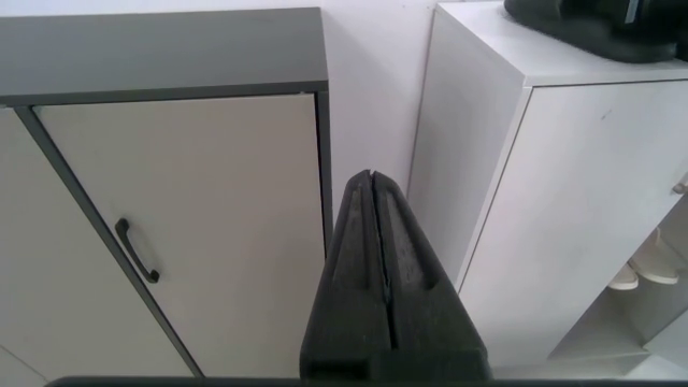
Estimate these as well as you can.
point 567,91 camera range - 280 mm
farther item, point 600,135 vs point 238,91 - Point 600,135
dist the dark-topped cabinet at 161,54 to the white cabinet at 559,184 - 393 mm
measured depth of the dark-topped cabinet at 161,54 - 318 mm
